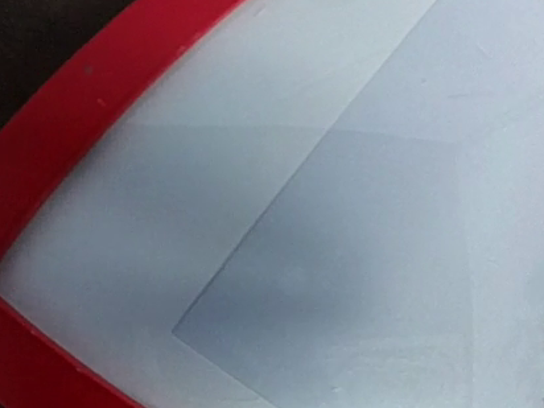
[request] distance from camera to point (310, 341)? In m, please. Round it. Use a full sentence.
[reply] From the viewpoint of this photo, point (310, 341) is 0.13 metres away.
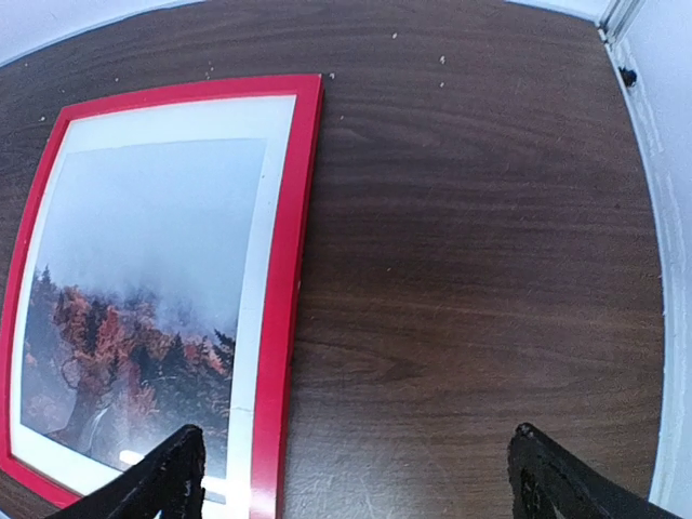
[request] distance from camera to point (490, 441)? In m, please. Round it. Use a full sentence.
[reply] From the viewpoint of this photo, point (490, 441) is 0.24 metres away.
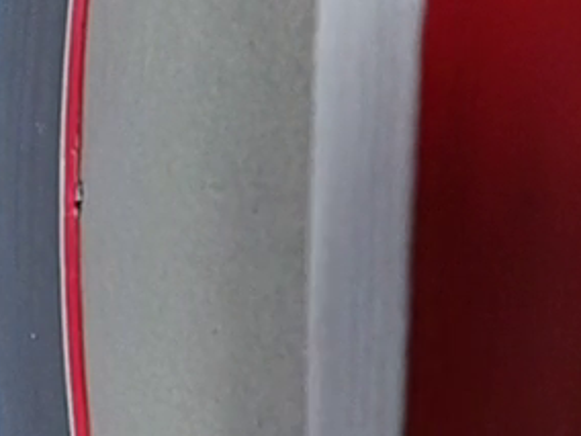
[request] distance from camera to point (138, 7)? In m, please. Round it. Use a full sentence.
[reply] From the viewpoint of this photo, point (138, 7) is 0.23 metres away.
